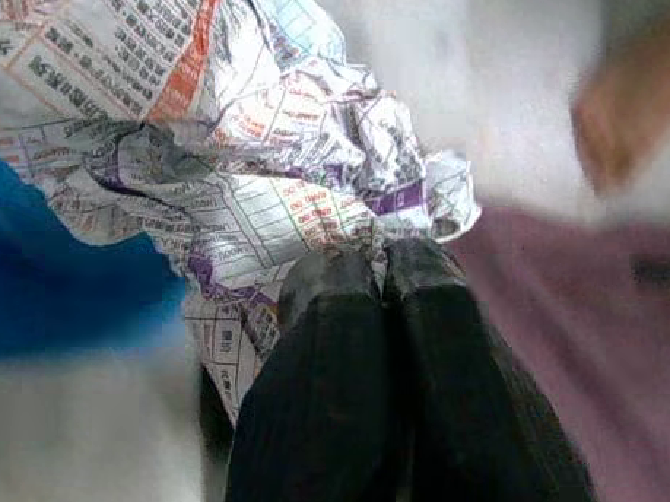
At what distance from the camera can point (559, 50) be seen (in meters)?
0.622

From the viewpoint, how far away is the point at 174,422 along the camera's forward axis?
0.584 m

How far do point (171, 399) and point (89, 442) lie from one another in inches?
3.43

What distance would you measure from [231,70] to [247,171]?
0.018m

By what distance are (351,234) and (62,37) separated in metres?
0.057

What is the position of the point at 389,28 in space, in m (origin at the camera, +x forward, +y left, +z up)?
(0.576, -0.053, 0.219)

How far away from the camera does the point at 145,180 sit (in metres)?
0.103

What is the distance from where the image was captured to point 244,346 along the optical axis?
113 millimetres

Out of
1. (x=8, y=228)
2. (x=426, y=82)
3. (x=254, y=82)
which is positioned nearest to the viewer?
(x=254, y=82)

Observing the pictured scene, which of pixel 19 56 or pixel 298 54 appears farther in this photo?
pixel 298 54

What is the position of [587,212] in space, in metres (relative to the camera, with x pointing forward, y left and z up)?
(0.634, -0.269, 0.041)

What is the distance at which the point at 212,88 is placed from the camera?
0.324ft

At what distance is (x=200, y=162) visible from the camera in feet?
0.338

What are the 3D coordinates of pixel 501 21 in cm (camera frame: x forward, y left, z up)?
(60.3, -17.1, 23.7)

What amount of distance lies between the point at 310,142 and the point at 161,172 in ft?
0.089

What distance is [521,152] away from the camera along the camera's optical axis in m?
0.625

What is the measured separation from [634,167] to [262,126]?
2.176 ft

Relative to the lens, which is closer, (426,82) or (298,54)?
(298,54)

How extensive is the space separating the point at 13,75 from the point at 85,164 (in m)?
0.020

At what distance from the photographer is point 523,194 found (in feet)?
2.039

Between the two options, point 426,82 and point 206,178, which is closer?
point 206,178

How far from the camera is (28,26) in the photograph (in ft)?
0.276

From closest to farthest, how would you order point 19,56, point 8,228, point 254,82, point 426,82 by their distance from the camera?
point 19,56 < point 254,82 < point 8,228 < point 426,82
